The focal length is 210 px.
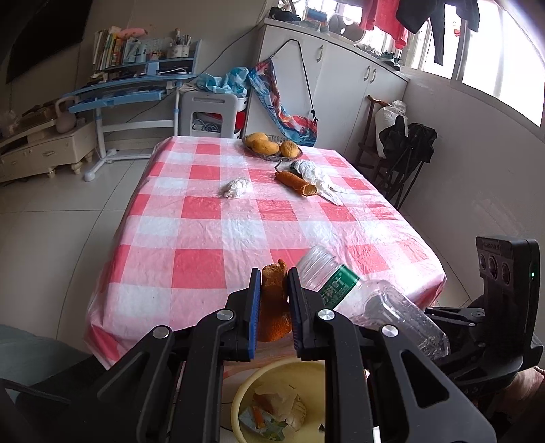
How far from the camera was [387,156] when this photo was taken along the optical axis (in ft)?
3.62

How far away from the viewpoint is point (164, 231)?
23.5 cm

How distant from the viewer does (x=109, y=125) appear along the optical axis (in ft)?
3.20

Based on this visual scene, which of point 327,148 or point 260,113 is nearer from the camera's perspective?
point 260,113

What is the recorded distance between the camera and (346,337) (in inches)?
2.42

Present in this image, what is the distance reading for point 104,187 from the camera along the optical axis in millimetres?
909

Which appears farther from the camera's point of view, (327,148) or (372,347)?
(327,148)

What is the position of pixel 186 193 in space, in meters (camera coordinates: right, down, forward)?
(-0.131, -0.044, 0.305)

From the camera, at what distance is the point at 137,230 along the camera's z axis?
0.22 m

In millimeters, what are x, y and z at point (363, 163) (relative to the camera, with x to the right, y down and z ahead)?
(728, -456, 1486)

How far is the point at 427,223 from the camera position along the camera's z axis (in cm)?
114.0

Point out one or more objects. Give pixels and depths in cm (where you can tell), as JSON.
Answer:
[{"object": "bottle", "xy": [375, 300]}, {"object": "yellow basin", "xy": [244, 388], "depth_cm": 24.0}, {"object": "crumpled tissue", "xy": [236, 187], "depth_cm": 31.9}]

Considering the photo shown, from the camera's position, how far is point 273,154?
476 millimetres

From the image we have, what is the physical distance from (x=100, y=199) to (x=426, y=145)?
1.82m

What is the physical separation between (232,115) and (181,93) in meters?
0.35

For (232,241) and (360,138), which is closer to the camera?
(232,241)

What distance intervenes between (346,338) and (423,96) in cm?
176.2

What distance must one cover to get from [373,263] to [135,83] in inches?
44.61
